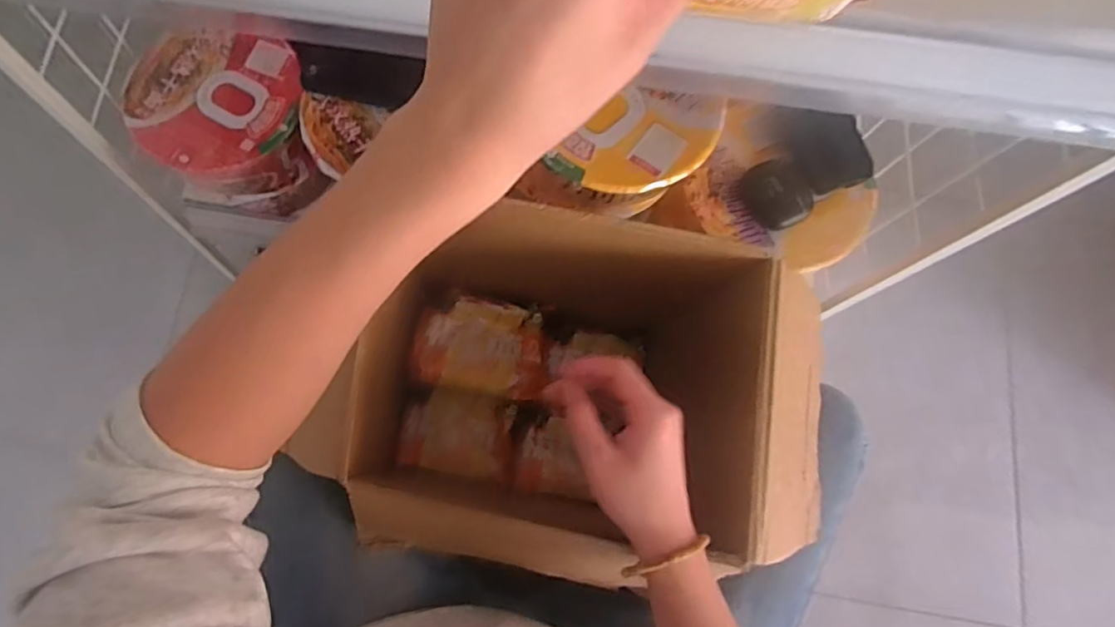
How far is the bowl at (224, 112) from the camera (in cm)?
57.8
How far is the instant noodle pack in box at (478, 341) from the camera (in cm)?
69.0
